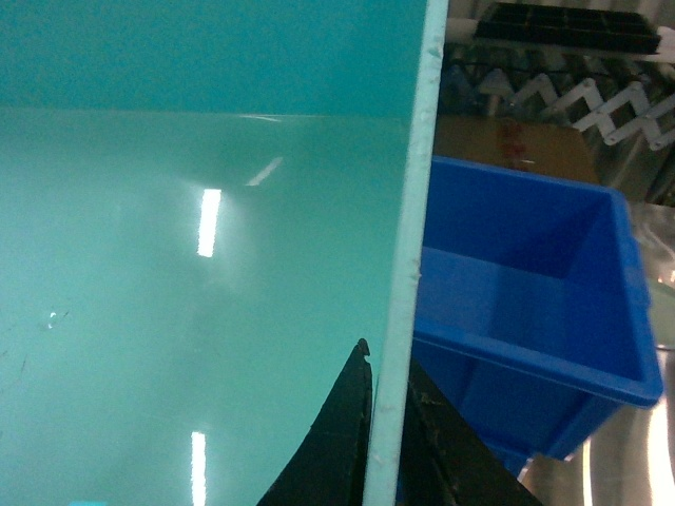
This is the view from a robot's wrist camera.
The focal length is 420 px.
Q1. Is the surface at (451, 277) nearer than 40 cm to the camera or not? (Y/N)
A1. N.

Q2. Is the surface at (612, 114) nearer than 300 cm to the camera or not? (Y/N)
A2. Y.

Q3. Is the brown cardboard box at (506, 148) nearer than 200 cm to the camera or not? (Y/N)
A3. Y.

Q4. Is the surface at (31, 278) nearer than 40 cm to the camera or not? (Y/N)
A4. Y.

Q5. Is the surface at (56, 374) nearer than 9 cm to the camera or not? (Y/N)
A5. N.

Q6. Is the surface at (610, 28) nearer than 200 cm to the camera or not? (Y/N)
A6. Y.

